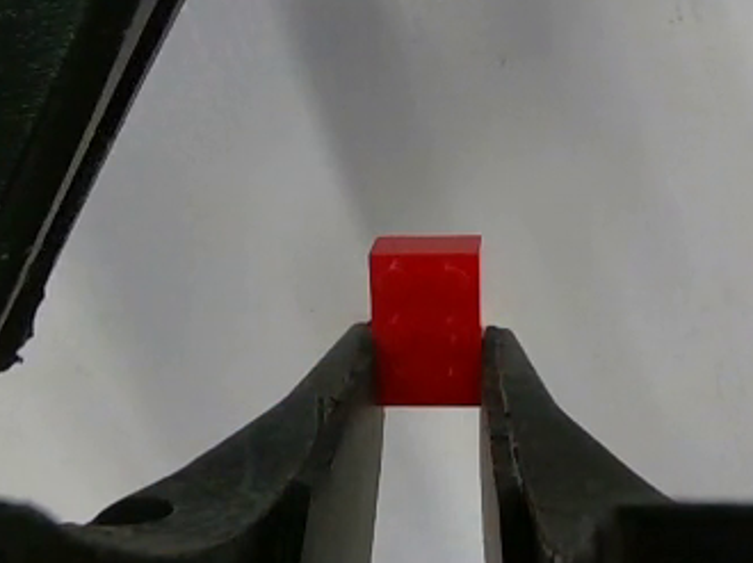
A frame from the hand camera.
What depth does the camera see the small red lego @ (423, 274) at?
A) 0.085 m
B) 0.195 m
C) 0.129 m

C

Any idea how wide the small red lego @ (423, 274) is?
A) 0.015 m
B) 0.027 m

A

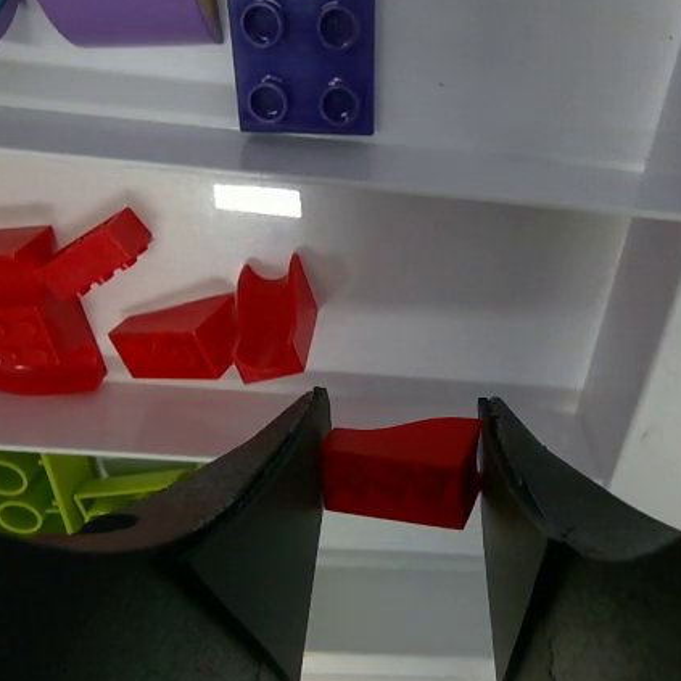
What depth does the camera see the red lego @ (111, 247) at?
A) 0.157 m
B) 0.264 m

A

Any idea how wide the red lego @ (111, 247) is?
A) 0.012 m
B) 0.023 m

A

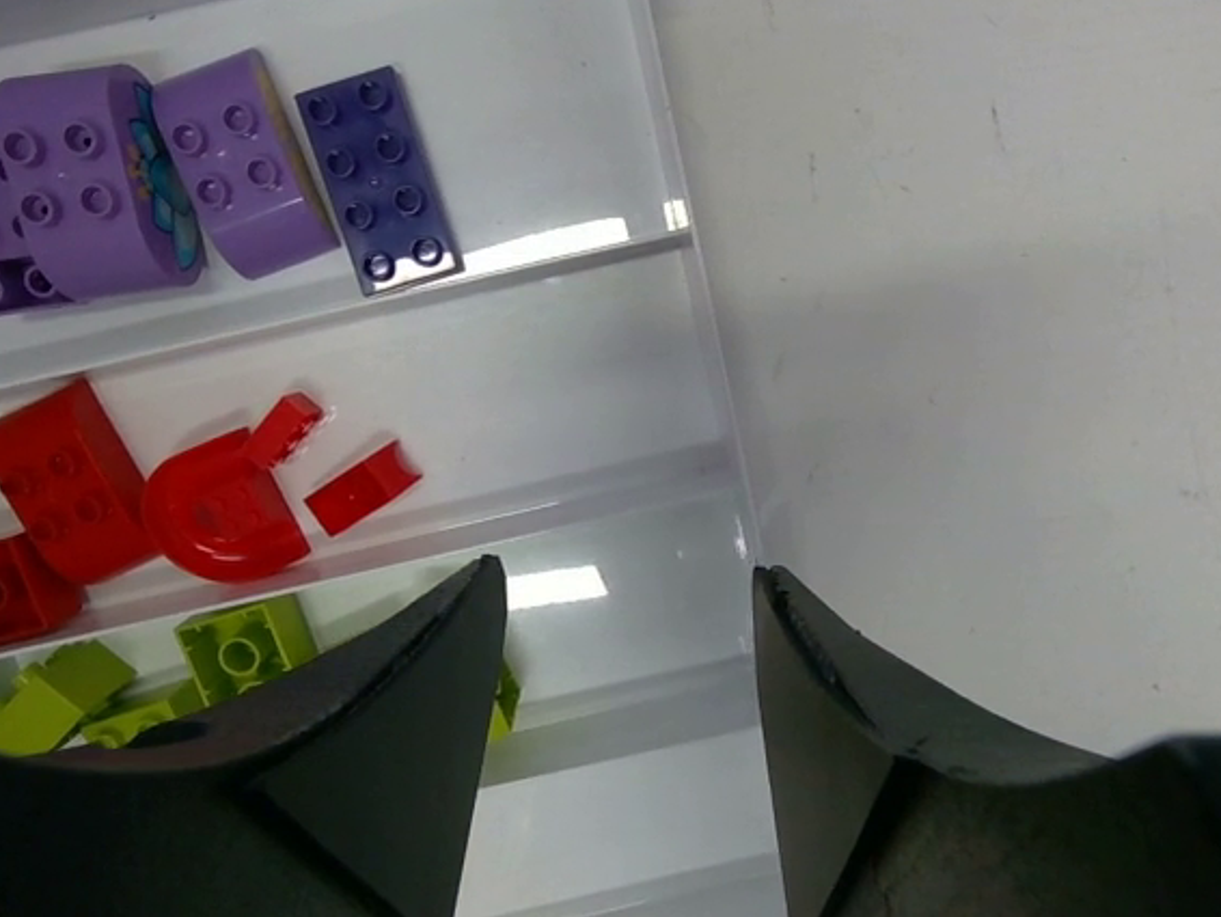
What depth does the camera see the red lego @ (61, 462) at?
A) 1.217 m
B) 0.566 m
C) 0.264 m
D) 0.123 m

C

